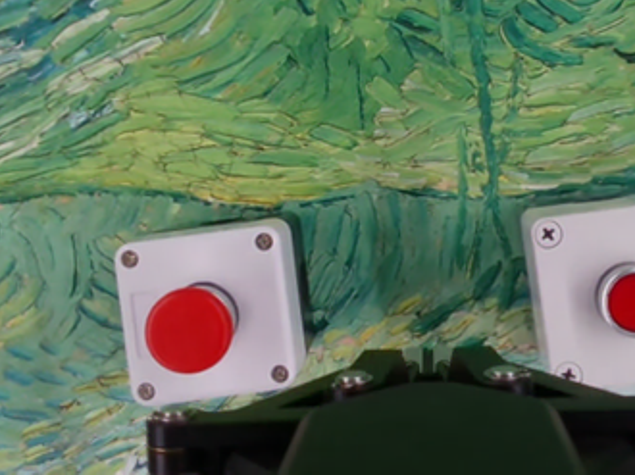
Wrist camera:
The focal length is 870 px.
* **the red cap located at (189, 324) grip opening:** 35 millimetres
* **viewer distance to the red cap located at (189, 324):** 349 millimetres
